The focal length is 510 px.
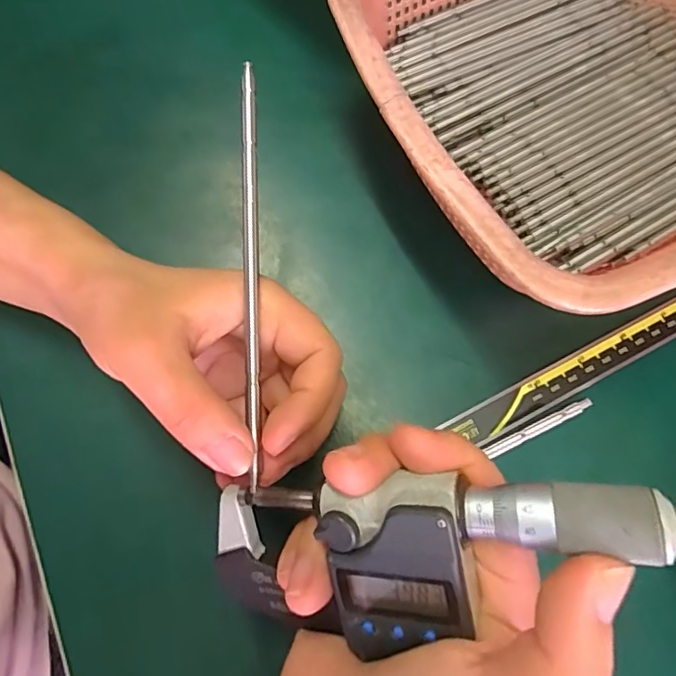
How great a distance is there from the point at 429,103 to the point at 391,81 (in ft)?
0.257

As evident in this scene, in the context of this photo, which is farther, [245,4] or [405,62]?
[245,4]

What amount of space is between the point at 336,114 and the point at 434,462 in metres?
0.215

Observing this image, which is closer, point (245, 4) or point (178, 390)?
point (178, 390)

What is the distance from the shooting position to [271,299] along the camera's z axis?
0.652ft

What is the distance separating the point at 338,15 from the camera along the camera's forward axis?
0.741 ft

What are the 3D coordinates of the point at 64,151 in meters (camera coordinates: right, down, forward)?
(-0.162, -0.111, 0.287)

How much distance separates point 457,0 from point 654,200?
0.164 meters

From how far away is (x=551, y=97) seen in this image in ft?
0.921

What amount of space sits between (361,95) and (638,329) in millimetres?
197

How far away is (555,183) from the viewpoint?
264mm

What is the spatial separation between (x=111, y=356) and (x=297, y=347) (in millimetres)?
65

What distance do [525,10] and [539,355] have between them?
211mm

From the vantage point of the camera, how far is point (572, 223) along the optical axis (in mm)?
259

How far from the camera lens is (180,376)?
176mm

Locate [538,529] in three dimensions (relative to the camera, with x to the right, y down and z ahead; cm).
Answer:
(5.4, 4.9, 14.9)

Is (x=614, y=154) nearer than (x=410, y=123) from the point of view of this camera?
No

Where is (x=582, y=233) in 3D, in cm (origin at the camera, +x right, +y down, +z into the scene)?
(12.4, -5.4, 25.7)

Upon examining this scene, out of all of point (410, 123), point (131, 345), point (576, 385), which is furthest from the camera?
point (576, 385)

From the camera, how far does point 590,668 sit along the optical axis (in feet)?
0.449

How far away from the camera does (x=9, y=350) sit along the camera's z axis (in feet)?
0.829

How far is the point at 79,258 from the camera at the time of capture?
7.88 inches

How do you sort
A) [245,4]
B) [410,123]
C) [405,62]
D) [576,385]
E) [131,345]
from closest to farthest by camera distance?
[131,345] < [410,123] < [576,385] < [405,62] < [245,4]
